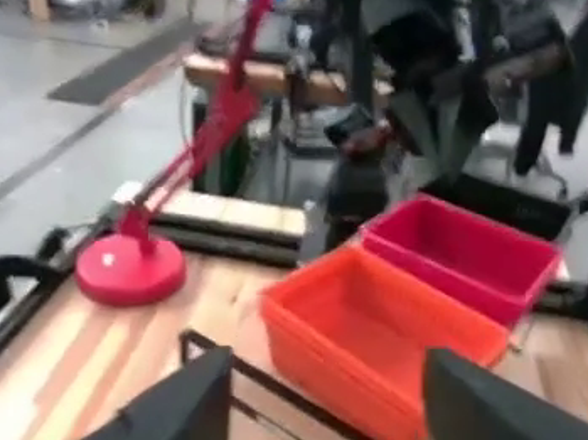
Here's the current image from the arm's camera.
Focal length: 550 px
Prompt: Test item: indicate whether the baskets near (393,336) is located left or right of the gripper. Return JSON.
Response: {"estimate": "right"}

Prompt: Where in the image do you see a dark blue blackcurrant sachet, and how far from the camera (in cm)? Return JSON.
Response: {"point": null, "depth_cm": null}

